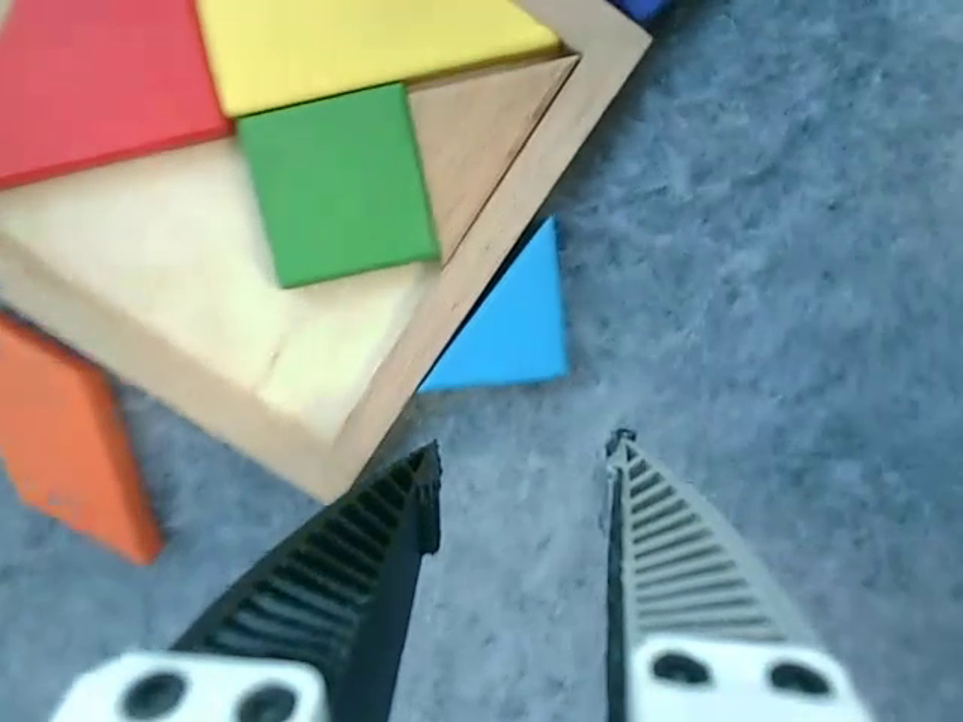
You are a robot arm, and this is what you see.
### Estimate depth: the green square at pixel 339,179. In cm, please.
14.5 cm

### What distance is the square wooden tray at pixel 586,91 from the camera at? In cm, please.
13.7 cm

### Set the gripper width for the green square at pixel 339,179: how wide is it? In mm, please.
37 mm

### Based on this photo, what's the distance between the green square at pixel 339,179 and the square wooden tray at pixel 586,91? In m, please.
0.054 m

